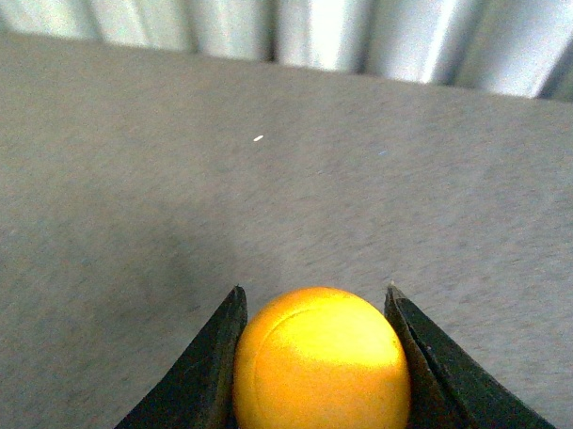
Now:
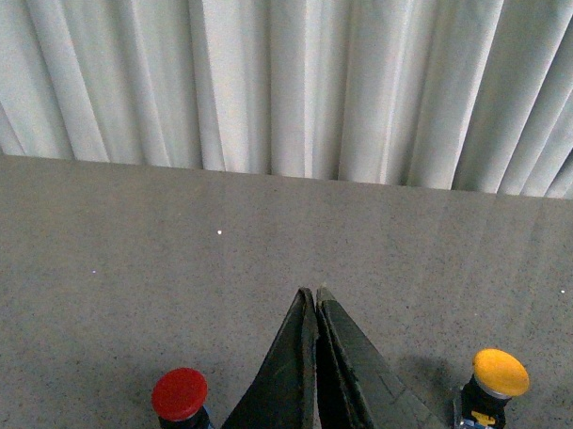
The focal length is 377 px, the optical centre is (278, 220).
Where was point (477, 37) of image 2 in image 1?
out of view
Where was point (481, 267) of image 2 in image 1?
out of view
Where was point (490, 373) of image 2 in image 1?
out of view
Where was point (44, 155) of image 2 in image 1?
[58, 30]
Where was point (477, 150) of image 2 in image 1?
out of view
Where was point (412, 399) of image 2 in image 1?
on the gripper
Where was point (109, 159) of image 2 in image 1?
[146, 40]
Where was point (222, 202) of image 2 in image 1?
[312, 116]
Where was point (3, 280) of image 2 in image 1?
[38, 239]
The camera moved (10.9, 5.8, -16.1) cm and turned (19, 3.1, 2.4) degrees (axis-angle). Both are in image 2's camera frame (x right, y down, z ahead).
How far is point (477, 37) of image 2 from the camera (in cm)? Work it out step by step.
In image 1: out of view, so can't triangulate
Estimated depth ~ 52.6 cm
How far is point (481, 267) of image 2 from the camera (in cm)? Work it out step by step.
In image 1: out of view, so can't triangulate
Estimated depth ~ 49.1 cm
